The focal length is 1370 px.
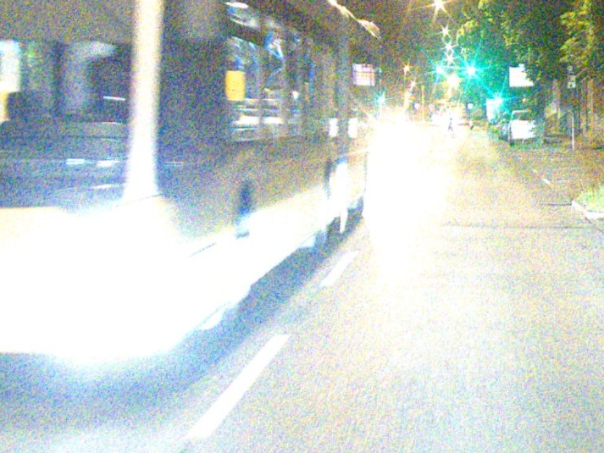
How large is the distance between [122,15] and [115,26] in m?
0.09

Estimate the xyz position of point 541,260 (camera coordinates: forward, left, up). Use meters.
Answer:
(14.90, -2.62, -0.37)

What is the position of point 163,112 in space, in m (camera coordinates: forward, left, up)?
(7.62, 0.74, 0.60)

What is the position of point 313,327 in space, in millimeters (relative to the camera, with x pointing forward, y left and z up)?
(10259, -92, -705)

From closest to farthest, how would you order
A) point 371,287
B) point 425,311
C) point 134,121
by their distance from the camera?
point 134,121 → point 425,311 → point 371,287

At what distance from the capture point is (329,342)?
9641 millimetres

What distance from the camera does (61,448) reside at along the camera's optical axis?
22.7ft

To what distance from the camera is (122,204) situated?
7.77 m

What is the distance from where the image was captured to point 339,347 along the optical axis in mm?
9357

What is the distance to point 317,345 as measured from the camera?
9.48 m

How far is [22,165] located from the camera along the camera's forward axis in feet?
25.7

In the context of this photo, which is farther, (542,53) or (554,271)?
(542,53)

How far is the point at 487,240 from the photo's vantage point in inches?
685

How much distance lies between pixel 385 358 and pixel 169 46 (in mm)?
2568

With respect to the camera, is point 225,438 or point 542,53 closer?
point 225,438

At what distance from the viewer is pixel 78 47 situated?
26.0ft

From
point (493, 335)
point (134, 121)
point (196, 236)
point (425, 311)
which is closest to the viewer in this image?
point (196, 236)

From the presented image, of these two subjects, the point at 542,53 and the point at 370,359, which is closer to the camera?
the point at 370,359

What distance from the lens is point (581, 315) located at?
35.7 feet

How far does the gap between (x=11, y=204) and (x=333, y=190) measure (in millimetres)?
8869

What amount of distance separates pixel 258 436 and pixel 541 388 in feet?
5.99

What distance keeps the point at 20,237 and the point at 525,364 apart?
10.4ft

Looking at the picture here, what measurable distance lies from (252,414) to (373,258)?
7.87 m
